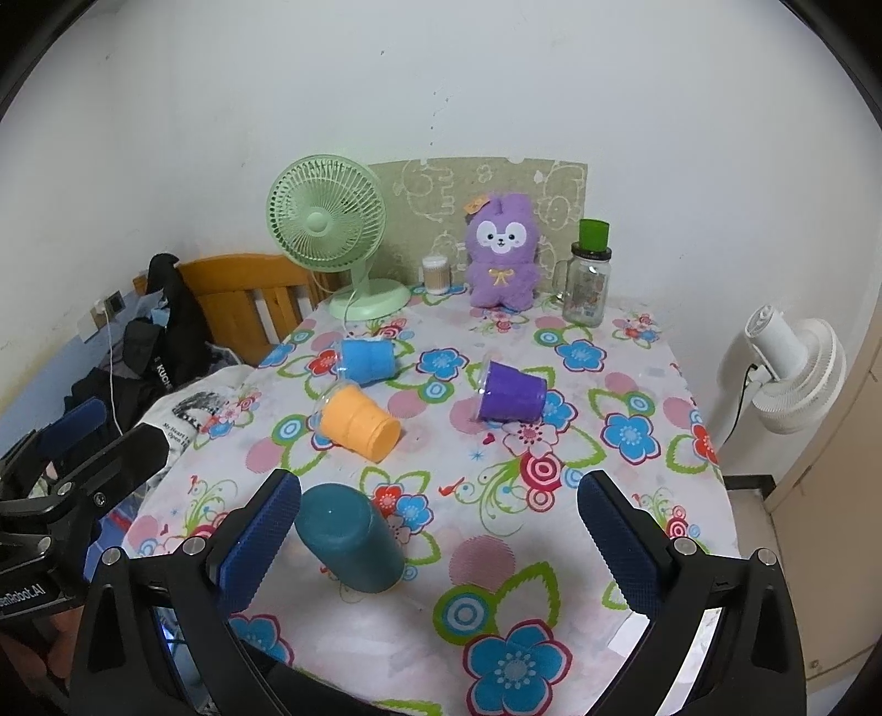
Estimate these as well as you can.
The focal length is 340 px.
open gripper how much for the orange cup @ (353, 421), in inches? ~2.4 in
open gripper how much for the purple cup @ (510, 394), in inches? ~3.1 in
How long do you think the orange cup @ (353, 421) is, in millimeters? ~96 mm
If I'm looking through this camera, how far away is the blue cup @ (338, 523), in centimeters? ~19.6 cm
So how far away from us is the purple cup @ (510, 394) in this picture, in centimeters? ~36.7 cm
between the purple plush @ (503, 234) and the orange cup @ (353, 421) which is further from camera the purple plush
